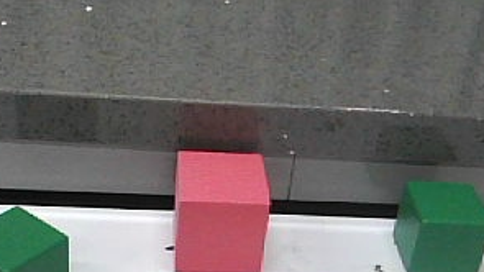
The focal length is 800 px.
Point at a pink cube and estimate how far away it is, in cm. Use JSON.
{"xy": [220, 185], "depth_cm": 52.5}
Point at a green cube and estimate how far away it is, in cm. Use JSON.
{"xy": [12, 259], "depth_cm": 46.4}
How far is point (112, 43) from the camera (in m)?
0.617
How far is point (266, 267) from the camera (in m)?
0.552
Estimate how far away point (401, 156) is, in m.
0.582
